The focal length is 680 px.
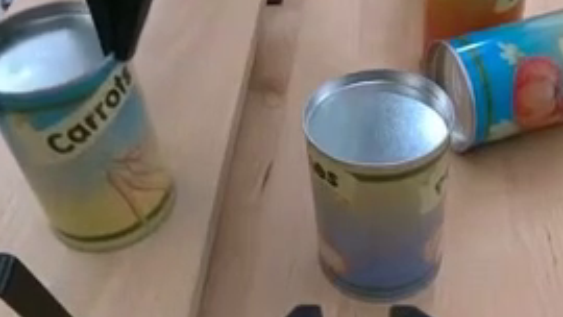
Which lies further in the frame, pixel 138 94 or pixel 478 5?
pixel 478 5

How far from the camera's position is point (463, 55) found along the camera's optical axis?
387mm

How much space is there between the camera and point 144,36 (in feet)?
1.569

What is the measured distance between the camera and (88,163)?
0.305 m

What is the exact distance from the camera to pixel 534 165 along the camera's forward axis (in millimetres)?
408

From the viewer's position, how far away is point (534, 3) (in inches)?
21.19

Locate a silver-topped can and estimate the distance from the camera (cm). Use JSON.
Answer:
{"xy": [374, 178], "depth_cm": 28.8}

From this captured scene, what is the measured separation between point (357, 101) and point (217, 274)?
0.421 ft

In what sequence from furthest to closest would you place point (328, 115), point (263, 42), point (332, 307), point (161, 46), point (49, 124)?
1. point (263, 42)
2. point (161, 46)
3. point (332, 307)
4. point (328, 115)
5. point (49, 124)

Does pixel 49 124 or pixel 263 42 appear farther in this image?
pixel 263 42

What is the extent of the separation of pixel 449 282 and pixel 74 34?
0.726 feet

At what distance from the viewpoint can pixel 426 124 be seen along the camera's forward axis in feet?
0.990

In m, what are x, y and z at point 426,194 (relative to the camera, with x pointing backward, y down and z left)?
(-0.303, 0.017, -0.065)

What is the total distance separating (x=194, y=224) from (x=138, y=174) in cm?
4.0

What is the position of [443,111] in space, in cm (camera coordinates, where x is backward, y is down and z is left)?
(-30.7, -2.1, -7.3)

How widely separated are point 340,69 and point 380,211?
8.70 inches

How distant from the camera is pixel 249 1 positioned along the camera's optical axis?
1.636 ft

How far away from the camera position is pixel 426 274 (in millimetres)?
347
